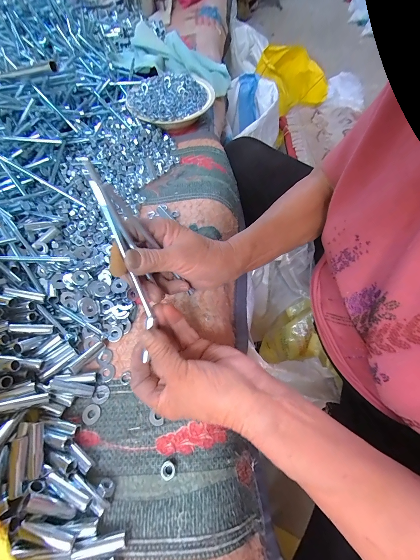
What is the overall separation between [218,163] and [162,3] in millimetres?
834

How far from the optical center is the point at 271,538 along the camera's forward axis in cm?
25.6

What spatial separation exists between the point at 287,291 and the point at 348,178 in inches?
12.18

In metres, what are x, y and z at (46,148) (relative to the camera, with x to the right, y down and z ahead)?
(-0.266, -0.215, 0.423)

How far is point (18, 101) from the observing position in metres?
0.414

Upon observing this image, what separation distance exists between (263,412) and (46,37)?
0.782 meters

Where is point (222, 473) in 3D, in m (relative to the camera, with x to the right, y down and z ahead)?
(0.012, 0.178, 0.239)

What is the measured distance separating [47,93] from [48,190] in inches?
7.24

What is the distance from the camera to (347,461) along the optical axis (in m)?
0.194

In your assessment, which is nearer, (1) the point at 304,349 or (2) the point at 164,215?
(2) the point at 164,215

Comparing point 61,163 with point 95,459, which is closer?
point 95,459

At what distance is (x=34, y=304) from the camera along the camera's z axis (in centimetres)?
30.3

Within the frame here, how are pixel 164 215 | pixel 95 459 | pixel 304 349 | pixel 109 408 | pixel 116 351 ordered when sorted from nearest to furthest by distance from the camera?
pixel 95 459 → pixel 109 408 → pixel 116 351 → pixel 164 215 → pixel 304 349

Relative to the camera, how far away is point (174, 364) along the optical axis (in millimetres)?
221

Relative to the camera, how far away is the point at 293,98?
38.29 inches

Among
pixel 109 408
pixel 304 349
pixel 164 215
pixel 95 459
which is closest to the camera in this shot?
pixel 95 459

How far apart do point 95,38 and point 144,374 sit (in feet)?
2.694

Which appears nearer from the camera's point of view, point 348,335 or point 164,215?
point 348,335

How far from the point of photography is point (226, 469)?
0.242 m

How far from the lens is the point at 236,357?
0.766 feet

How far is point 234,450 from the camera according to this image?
0.260 m

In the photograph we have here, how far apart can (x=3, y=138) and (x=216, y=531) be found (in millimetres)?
538

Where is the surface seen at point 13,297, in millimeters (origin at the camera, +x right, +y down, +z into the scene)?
(-225, 20, 297)
